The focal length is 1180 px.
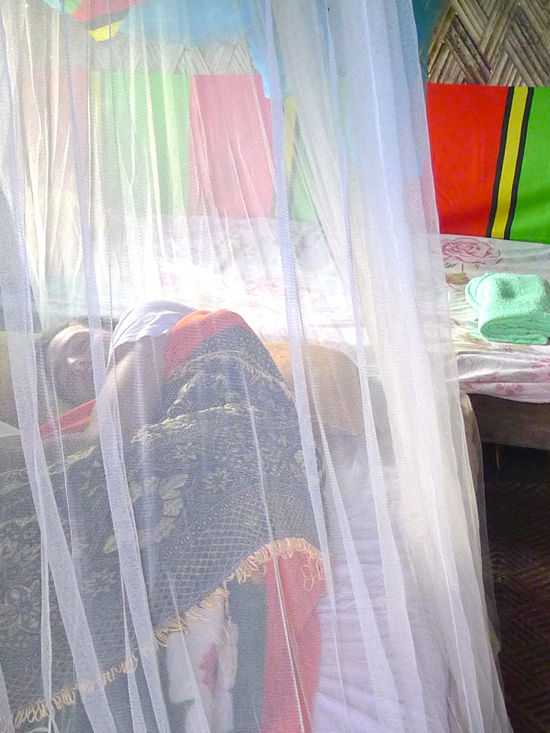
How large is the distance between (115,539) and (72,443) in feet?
0.41

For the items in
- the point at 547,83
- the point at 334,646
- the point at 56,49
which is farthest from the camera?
the point at 547,83

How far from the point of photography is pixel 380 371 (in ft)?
5.04

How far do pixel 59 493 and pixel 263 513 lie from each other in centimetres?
28

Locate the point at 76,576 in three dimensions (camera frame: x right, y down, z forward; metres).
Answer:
(-0.21, 0.22, 1.26)

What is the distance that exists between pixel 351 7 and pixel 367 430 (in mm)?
523

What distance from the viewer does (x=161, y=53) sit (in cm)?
143

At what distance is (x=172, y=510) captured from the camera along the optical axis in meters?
1.48

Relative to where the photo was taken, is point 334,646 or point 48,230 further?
point 334,646

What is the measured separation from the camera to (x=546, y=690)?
94.5 inches

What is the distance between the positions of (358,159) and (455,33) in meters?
2.20

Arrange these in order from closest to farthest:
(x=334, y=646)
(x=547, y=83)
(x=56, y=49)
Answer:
(x=56, y=49), (x=334, y=646), (x=547, y=83)

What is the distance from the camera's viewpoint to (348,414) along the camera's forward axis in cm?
155

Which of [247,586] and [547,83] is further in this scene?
[547,83]

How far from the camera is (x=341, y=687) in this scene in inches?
63.2

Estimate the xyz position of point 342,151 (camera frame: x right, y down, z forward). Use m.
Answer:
(0.08, -0.27, 1.45)

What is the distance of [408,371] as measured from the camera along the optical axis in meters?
1.54

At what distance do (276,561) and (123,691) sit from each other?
268 mm

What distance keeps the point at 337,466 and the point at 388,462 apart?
0.30ft

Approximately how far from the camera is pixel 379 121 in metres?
1.45

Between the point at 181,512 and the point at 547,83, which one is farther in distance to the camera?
the point at 547,83

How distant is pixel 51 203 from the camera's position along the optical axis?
1.32 metres

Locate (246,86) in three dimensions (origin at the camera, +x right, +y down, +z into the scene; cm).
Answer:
(-4, -35, 147)
